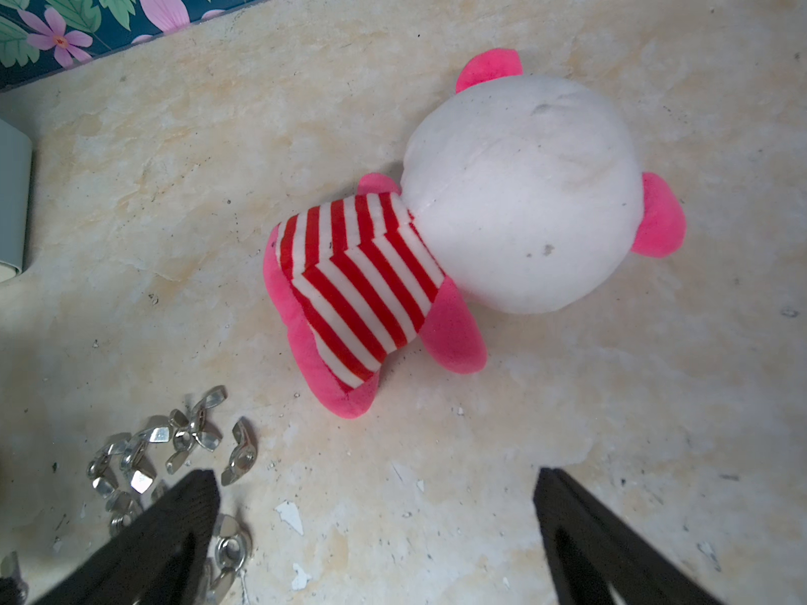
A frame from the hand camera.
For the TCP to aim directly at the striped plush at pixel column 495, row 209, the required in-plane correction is fifty-four millimetres right and fifty-five millimetres up.
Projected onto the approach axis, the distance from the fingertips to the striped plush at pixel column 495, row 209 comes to seventy-nine millimetres.
